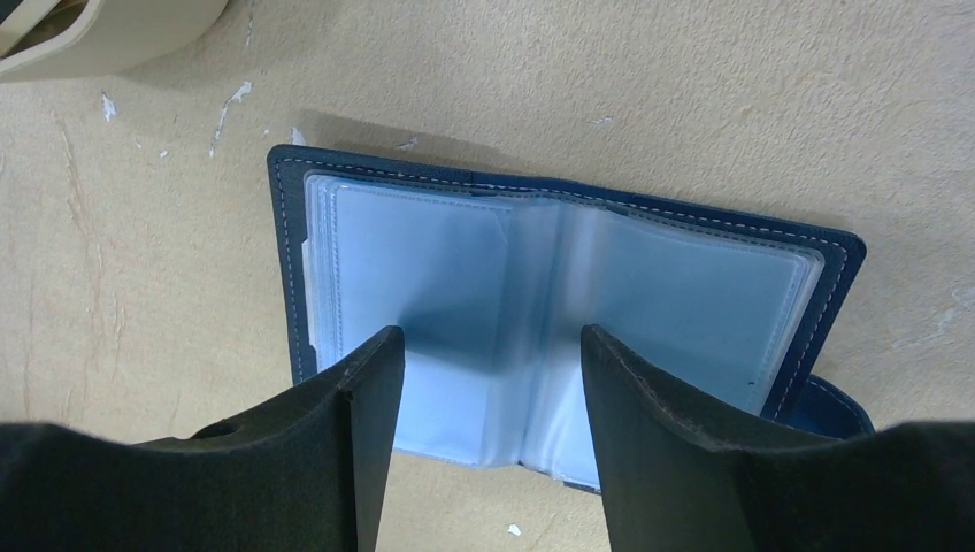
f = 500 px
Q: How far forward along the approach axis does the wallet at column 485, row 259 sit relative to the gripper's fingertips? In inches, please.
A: 0.4 in
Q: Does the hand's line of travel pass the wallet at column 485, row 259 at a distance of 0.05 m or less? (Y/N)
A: Y
